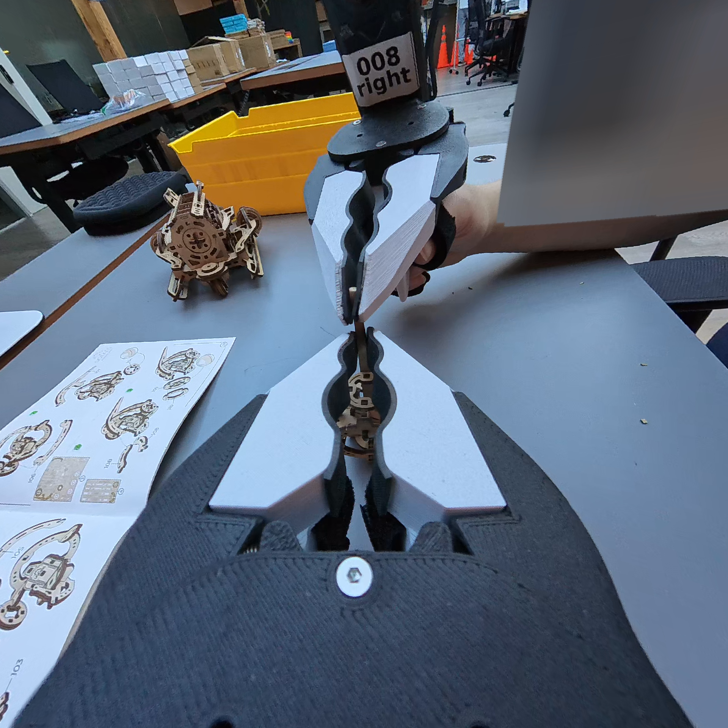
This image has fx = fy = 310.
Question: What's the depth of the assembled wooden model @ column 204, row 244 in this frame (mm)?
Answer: About 298 mm.

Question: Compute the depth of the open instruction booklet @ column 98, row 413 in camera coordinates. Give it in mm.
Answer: Roughly 223 mm.

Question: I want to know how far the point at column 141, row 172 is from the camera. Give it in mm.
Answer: Depth: 3261 mm.

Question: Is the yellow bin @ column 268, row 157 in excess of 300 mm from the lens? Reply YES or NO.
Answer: YES.

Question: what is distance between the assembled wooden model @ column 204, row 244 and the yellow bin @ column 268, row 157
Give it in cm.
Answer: My estimate is 17.7 cm.

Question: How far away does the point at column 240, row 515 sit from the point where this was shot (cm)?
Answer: Its depth is about 6.4 cm.

